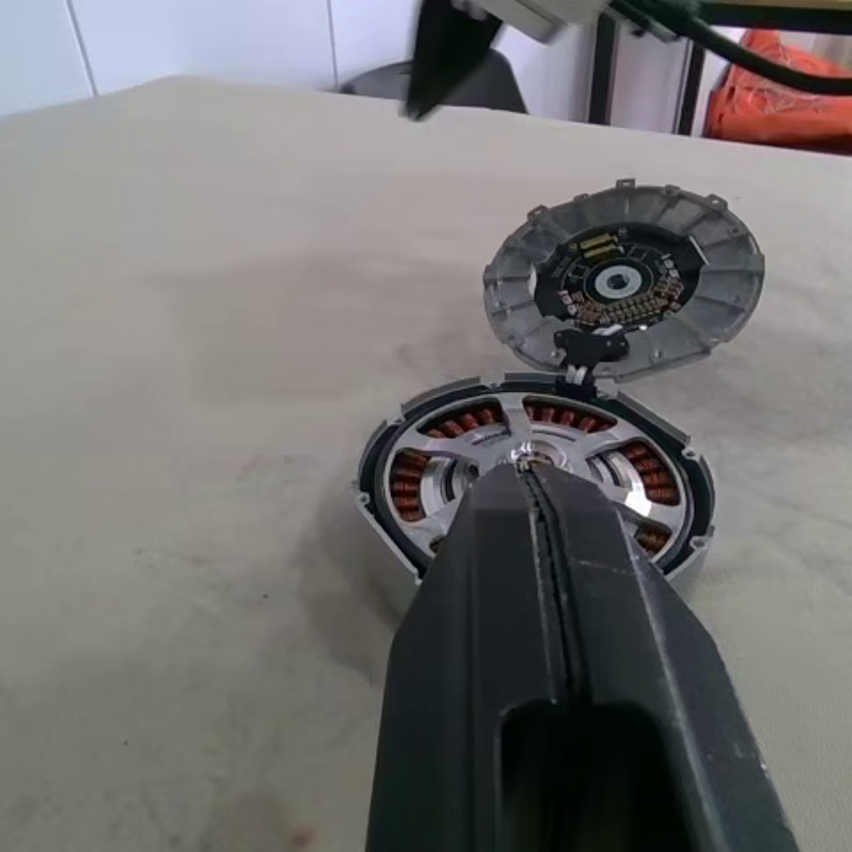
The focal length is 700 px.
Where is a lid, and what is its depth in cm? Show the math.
Location: (622, 283)
Edge pixels: (493, 325), (754, 238)
Size in pixels = √((754 − 493)² + (325 − 238)²) = 275 px
Physical size ≈ 9.1 cm
Distance from the camera = focal length × physical size ÷ size in pixels = 700 × 9.1 ÷ 275 = 23.2 cm
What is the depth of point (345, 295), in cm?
33.1
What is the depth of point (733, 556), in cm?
19.9
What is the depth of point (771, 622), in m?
0.180
